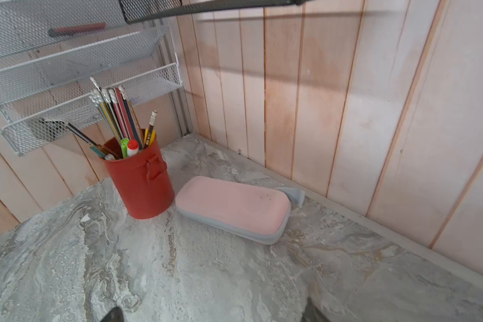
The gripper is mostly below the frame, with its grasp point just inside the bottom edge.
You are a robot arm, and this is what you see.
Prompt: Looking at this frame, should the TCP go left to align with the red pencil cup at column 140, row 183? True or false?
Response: true

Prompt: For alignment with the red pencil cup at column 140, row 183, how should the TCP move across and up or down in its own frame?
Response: In the gripper's own frame, pointing the fingers straight at the red pencil cup at column 140, row 183 calls for a shift of 12.1 cm to the left and 7.3 cm down.

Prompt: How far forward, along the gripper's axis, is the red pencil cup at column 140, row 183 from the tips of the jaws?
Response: Counting only the direction the gripper points, the red pencil cup at column 140, row 183 is ahead of the jaw tips by 26.9 cm.

